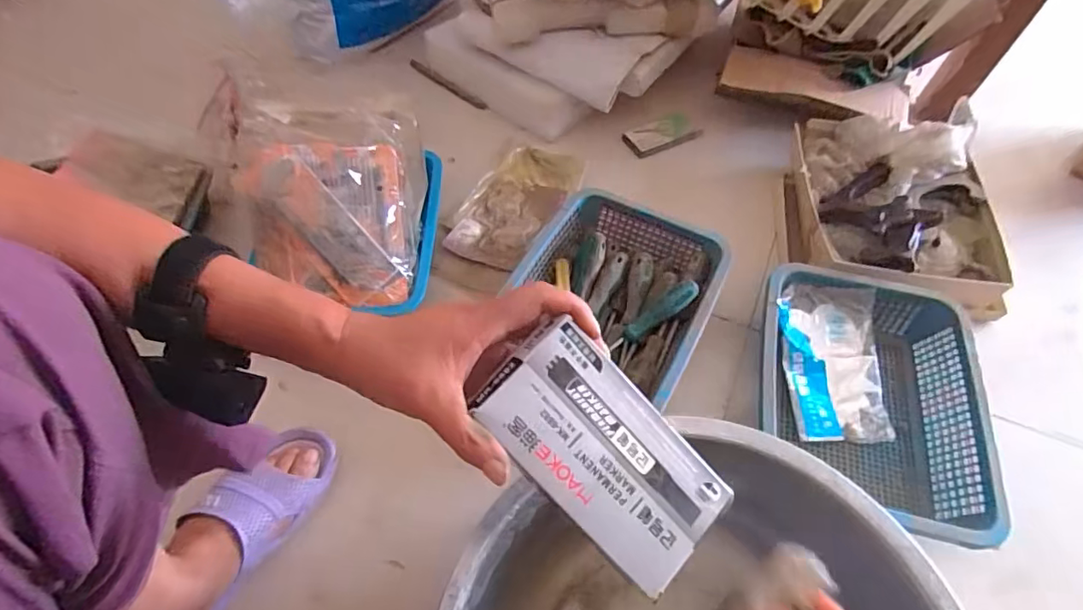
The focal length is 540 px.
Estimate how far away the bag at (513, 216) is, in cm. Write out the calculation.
Endpoints: (554, 152), (468, 260)
True span ≈ 20.1 cm
Apparent span = √((554 − 468)² + (260 − 152)²) = 138 px
Distance = focal length × true span ÷ apparent span = 540 × 20.1 ÷ 138 = 78.7 cm
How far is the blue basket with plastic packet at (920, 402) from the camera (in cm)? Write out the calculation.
Endpoints: (913, 287), (913, 534)
True span ≈ 27.5 cm
Apparent span = 534 − 287 = 247 px
Distance = focal length × true span ÷ apparent span = 540 × 27.5 ÷ 247 = 60.1 cm
